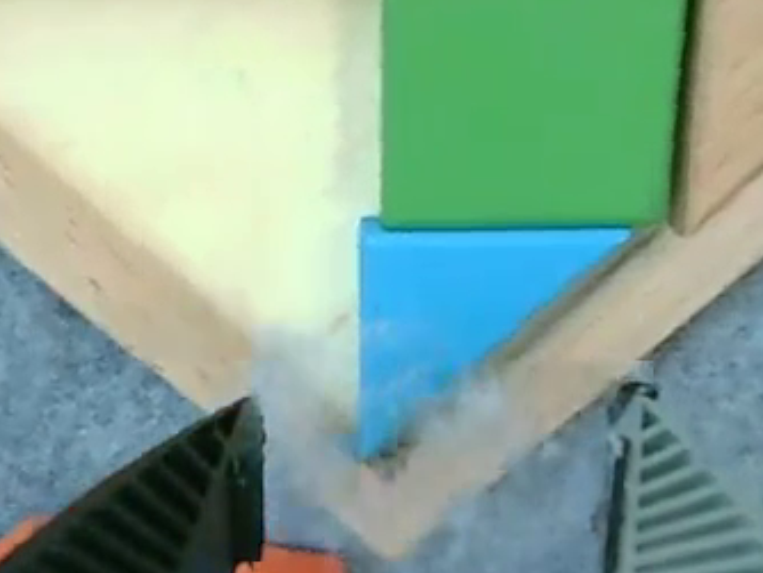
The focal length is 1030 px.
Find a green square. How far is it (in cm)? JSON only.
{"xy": [531, 97], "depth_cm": 12.3}
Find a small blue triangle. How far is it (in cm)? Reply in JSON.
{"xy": [448, 295], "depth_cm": 13.4}
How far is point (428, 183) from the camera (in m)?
0.128
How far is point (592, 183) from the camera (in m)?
0.126
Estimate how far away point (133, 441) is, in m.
0.155
